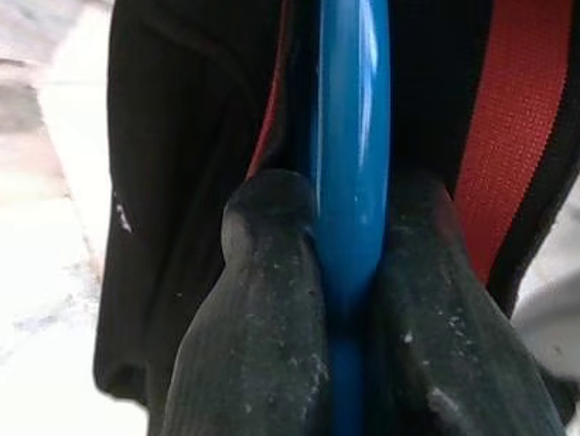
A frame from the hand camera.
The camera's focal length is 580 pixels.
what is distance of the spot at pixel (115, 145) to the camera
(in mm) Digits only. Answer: 166
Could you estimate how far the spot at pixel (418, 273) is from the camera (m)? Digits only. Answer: 0.066
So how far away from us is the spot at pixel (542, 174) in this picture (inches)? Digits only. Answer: 3.6
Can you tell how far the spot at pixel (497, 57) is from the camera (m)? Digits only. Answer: 0.085
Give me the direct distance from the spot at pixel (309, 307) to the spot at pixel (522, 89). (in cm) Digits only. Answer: 5.1
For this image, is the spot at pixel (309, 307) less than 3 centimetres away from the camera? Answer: Nope
